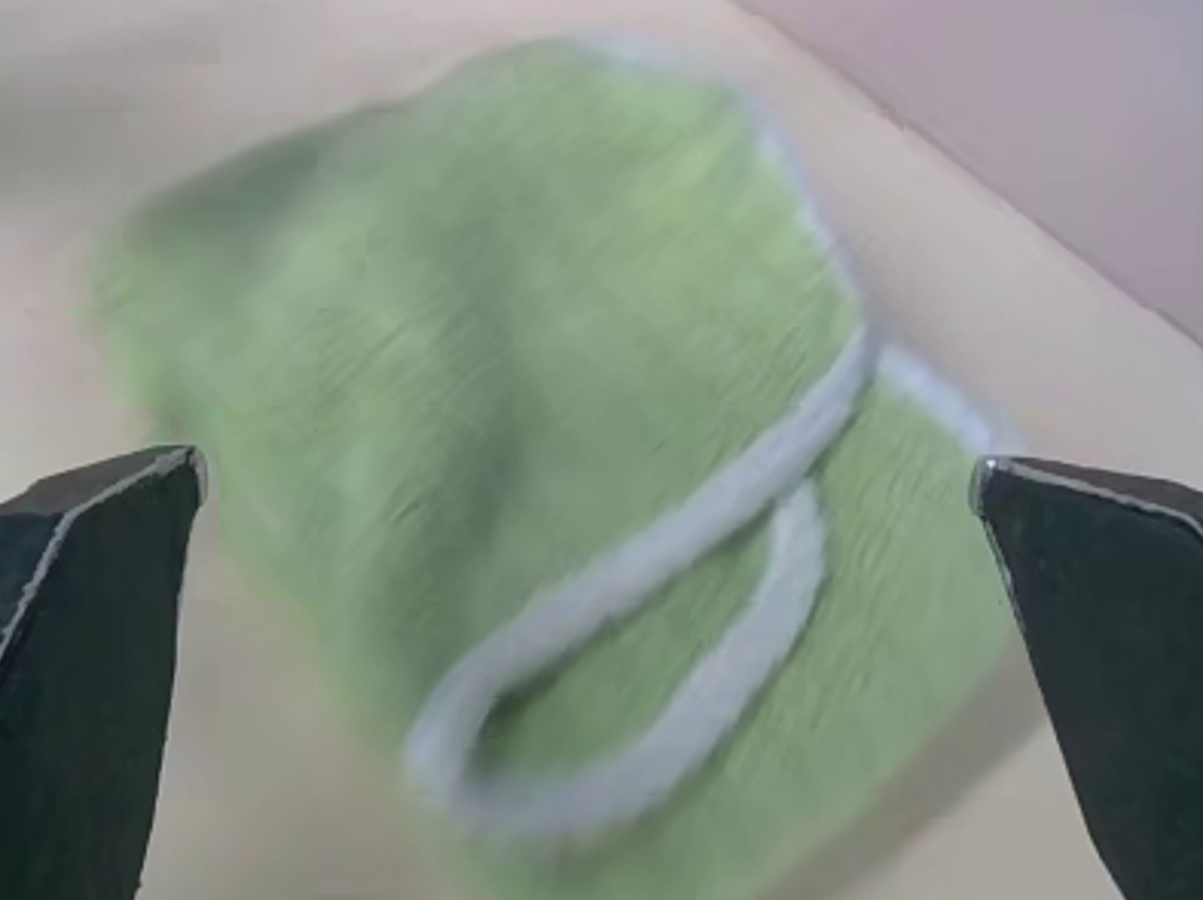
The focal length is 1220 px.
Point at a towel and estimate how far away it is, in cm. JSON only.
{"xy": [545, 392], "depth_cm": 26.0}
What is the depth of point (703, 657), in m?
0.23
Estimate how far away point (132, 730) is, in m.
0.08
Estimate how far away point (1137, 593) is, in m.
0.08
